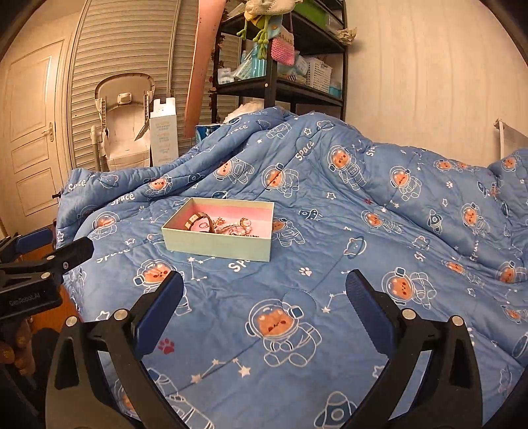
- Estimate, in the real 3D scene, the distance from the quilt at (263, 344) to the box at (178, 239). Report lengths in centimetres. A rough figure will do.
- 23 cm
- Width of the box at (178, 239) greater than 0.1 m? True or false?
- true
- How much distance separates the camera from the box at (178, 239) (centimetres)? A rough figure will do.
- About 34 cm.
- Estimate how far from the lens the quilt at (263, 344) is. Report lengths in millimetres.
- I'd say 205 mm.
